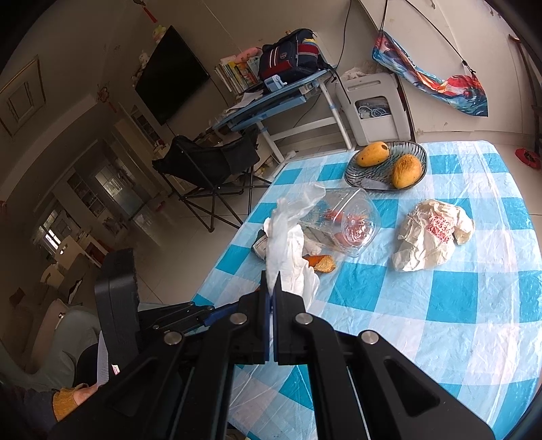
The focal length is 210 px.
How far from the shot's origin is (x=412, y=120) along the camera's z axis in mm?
842

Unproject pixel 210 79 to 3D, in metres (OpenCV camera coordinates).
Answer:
(-0.535, -1.311, 1.445)

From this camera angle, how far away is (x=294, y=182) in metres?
0.433

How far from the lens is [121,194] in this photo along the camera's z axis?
149.81 inches

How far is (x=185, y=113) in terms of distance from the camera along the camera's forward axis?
6.321 ft

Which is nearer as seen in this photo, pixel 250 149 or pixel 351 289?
pixel 351 289

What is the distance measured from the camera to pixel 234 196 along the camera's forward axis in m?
1.686

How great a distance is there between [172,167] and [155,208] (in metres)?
2.809

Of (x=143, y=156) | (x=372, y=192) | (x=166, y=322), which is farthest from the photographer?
(x=143, y=156)

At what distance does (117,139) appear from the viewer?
3.248 meters

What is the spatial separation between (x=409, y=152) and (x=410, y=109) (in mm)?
879

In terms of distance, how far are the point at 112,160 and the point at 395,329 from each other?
5.389 meters

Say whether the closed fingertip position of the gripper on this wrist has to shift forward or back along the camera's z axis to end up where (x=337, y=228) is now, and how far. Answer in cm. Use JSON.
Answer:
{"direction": "forward", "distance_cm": 5.6}

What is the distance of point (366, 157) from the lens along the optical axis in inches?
12.63

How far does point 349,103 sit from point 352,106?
0.082 ft

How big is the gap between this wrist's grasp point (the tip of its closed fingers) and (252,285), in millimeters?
171

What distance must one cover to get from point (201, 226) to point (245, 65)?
1322 mm

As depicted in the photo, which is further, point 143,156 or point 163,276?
point 143,156

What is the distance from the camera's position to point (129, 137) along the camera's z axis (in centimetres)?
289.6

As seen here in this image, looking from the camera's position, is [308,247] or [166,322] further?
[308,247]

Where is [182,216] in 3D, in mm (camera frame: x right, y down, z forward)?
(-974, -115, 2146)

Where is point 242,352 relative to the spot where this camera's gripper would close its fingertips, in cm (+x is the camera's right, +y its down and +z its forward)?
(-1.1, 1.0, -6.3)

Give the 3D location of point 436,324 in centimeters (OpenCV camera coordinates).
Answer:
(14.8, 8.7, 12.7)

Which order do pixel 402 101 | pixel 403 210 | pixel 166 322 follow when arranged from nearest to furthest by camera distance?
pixel 166 322
pixel 403 210
pixel 402 101

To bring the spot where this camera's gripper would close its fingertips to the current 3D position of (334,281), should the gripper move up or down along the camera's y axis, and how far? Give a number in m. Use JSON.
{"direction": "down", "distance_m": 0.026}

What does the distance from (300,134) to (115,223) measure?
427.5 centimetres

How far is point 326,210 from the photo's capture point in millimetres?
202
